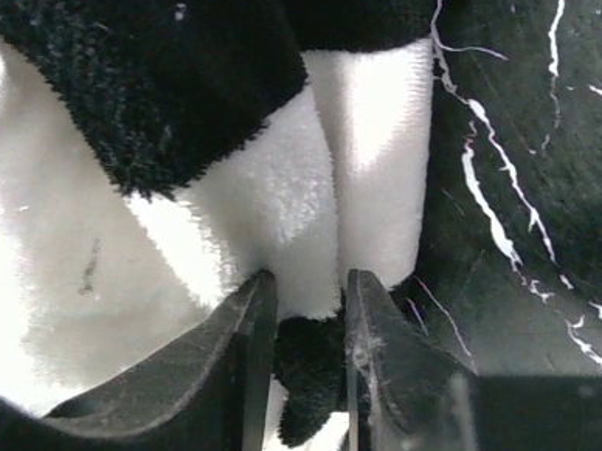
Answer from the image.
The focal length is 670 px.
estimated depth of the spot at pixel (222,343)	10 cm
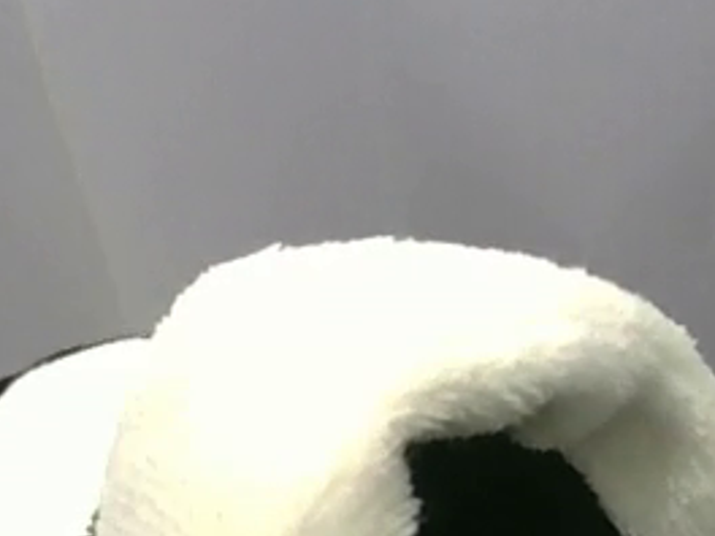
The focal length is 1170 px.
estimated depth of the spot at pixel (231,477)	8 cm
